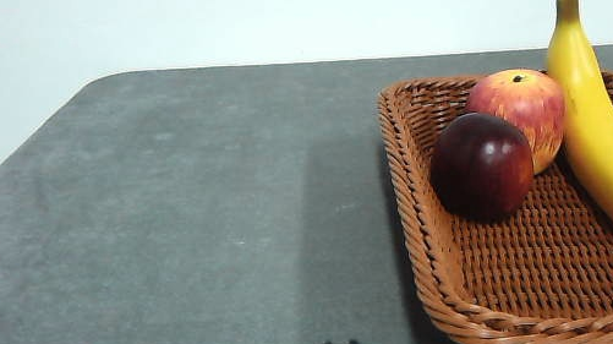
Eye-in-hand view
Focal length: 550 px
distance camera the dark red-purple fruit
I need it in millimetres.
329 mm
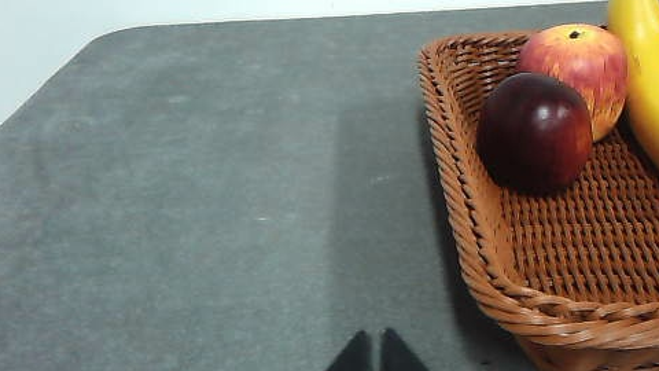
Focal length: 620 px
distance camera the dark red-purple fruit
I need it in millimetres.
329 mm
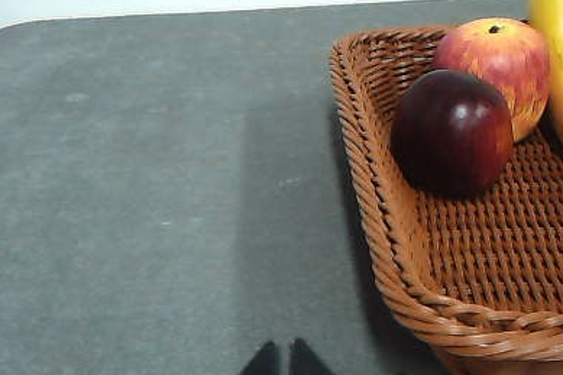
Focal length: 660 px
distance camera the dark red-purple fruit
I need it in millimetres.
330 mm
